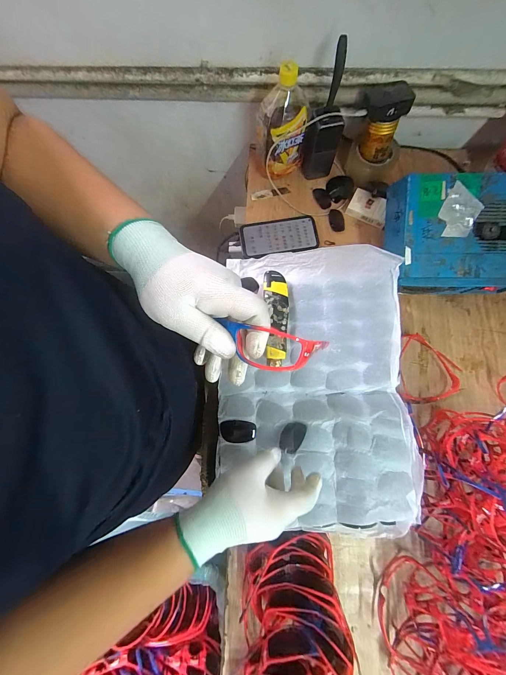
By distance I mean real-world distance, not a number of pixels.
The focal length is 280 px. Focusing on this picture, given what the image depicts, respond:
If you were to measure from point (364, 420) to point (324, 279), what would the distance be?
0.752 ft

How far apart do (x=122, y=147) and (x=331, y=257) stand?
2.026 feet

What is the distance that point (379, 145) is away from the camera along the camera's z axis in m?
0.564

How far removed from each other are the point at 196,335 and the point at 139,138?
684mm

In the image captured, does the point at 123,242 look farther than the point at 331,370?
No

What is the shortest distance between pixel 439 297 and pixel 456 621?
0.530m

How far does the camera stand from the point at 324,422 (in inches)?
16.43

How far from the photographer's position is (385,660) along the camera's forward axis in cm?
44.9

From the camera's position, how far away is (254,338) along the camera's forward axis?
23.0 cm

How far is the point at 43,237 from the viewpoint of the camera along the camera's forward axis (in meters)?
0.215

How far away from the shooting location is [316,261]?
1.501ft

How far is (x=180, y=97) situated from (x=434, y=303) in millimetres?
661

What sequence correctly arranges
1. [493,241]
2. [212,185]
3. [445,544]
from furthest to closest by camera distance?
1. [212,185]
2. [493,241]
3. [445,544]

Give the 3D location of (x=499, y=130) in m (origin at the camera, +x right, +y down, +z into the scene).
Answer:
(0.565, -0.474, 0.639)

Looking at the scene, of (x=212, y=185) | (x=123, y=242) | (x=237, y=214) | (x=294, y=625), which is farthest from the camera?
(x=212, y=185)

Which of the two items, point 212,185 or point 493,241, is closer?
point 493,241

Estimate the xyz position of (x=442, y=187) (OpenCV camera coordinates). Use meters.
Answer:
(0.323, -0.257, 0.478)

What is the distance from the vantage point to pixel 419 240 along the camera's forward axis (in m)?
0.492

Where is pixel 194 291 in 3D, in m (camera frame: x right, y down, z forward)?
(-0.045, -0.035, 0.217)

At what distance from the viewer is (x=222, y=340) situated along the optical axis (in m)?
0.231

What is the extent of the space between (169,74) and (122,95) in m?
0.114

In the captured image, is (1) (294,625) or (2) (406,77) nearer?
(1) (294,625)

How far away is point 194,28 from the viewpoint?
0.568 meters
